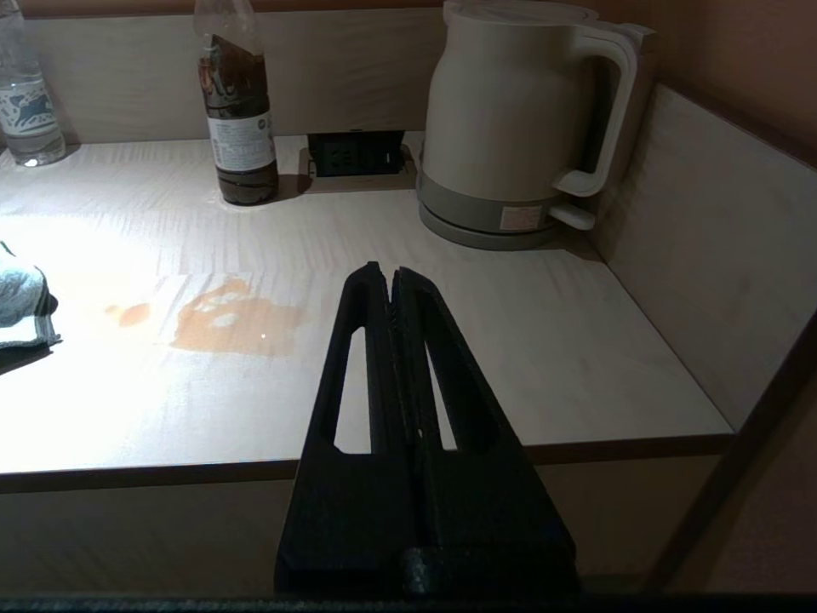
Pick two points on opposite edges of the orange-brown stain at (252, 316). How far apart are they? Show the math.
Real span: about 9.9 cm
Endpoints: (180, 312), (301, 320)
Span in pixels = sqrt((301 - 180)^2 + (320 - 312)^2) = 121 px
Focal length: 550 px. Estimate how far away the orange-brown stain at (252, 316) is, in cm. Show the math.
Depth = focal length * real span / span in pixels = 550 * 9.9 / 121 = 45.0 cm
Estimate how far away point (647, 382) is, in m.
0.378
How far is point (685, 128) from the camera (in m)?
0.371
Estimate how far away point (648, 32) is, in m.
0.378
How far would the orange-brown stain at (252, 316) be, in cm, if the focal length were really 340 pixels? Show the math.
Depth = focal length * real span / span in pixels = 340 * 9.9 / 121 = 27.8 cm
